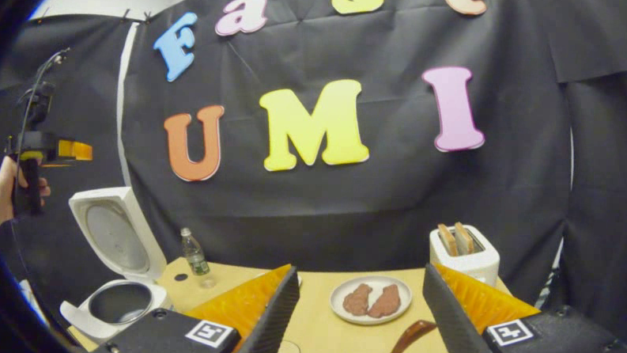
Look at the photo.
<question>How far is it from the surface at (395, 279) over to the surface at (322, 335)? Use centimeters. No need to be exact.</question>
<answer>They're about 26 cm apart.</answer>
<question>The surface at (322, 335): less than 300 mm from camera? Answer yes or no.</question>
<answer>no</answer>
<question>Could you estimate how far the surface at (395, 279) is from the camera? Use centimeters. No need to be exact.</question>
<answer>Maybe 59 cm.</answer>
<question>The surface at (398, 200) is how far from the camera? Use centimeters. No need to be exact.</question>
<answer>I'd estimate 78 cm.</answer>
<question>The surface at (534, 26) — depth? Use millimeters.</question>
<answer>It's roughly 539 mm from the lens.</answer>
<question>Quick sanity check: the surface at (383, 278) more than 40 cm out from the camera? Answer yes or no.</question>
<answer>yes</answer>
